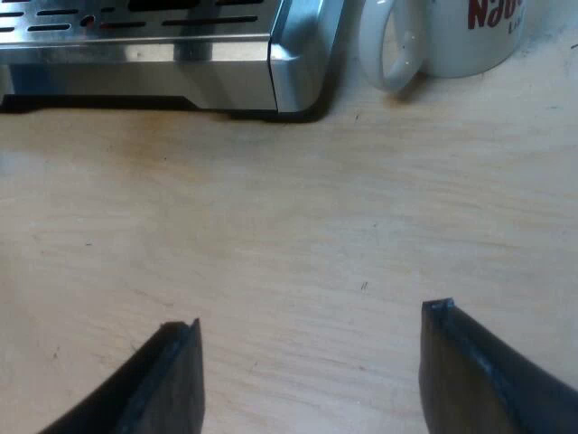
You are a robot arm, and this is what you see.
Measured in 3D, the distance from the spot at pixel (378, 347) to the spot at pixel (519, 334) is seven centimetres.
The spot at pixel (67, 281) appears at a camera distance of thirty-five centimetres.
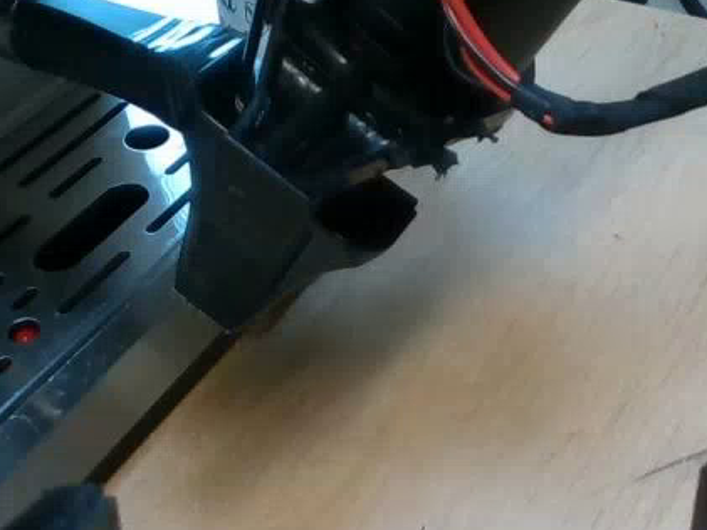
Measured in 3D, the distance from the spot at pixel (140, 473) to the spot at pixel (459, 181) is twenty-two centimetres.
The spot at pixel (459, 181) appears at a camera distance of fifty centimetres.
